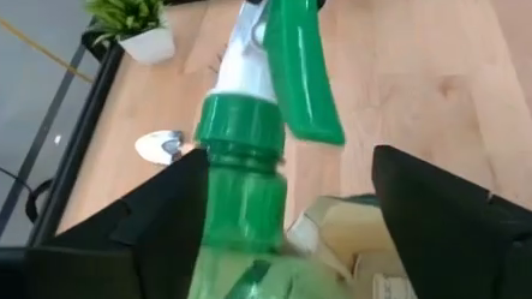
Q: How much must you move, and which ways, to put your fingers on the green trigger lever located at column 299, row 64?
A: Right: 0.0 cm, up: 3.2 cm and back: 1.4 cm.
